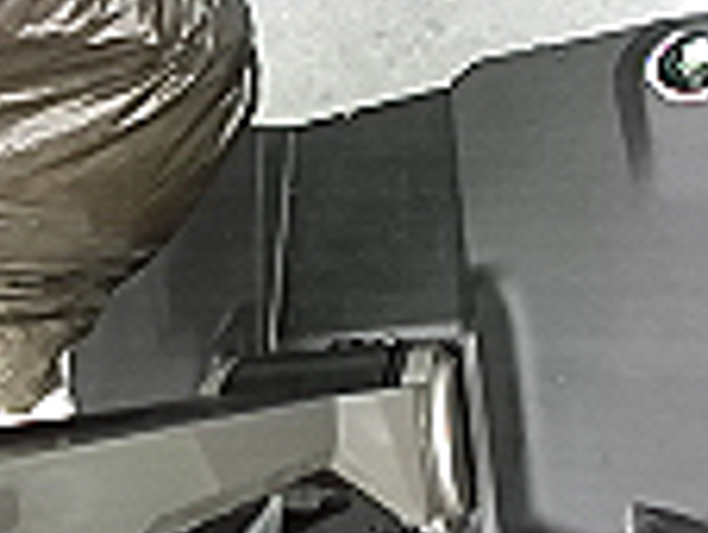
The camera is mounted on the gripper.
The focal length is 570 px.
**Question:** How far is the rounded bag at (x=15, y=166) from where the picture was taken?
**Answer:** approx. 28.3 centimetres

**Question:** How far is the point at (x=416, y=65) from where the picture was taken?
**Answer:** approx. 77.0 centimetres

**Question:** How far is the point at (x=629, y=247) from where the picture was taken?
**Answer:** approx. 36.0 centimetres

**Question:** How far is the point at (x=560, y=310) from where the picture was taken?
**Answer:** approx. 36.5 centimetres

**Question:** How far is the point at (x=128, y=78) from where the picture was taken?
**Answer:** approx. 29.2 centimetres

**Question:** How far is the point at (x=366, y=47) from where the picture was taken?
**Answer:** approx. 78.3 centimetres

